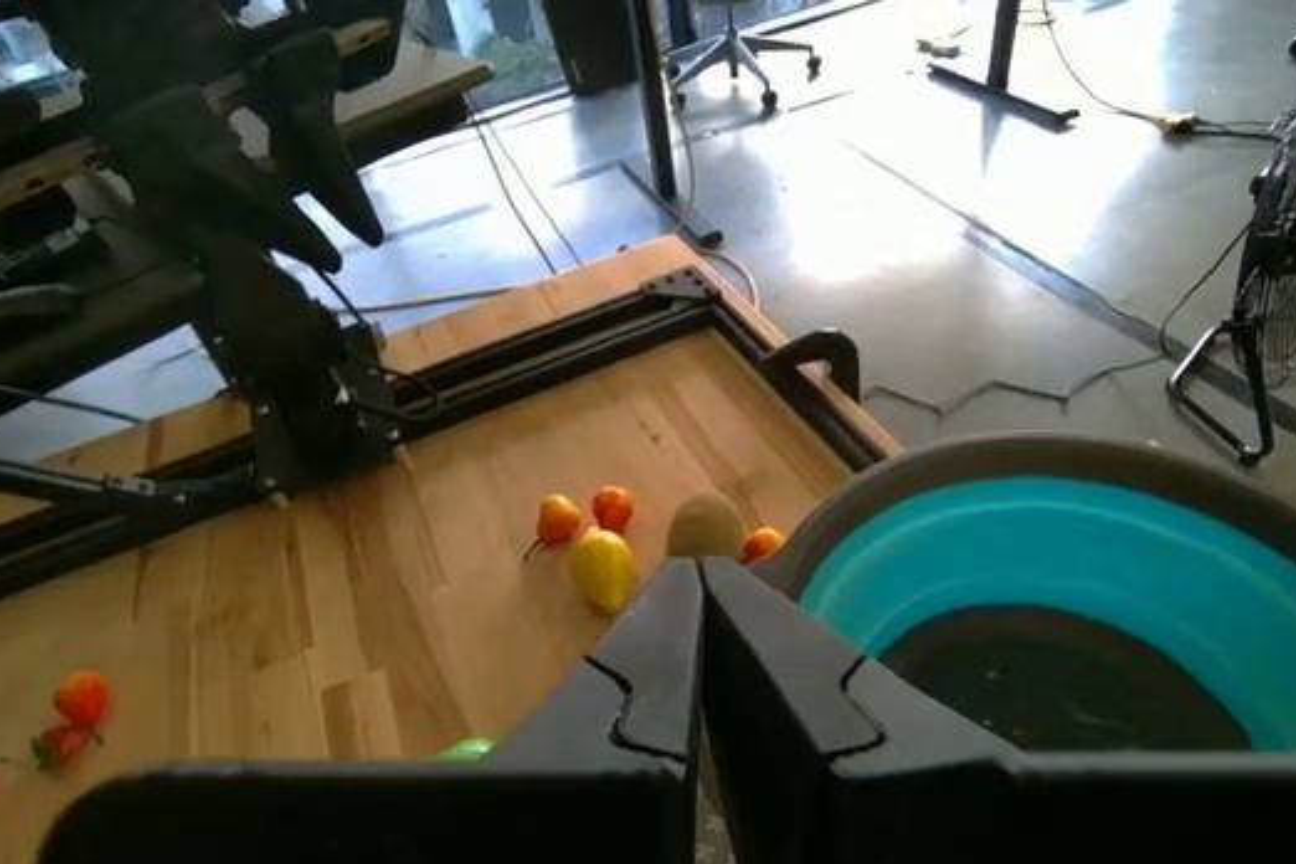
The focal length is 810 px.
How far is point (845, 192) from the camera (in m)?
2.710
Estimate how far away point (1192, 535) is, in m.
0.288
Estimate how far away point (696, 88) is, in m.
3.599
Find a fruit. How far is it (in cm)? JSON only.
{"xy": [602, 554], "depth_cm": 53.6}
